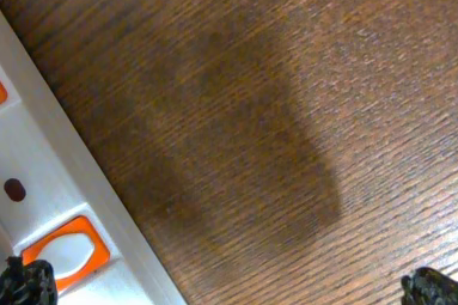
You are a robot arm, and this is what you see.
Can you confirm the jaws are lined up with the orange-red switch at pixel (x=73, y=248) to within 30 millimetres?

No

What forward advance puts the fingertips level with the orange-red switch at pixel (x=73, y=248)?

0.6 inches

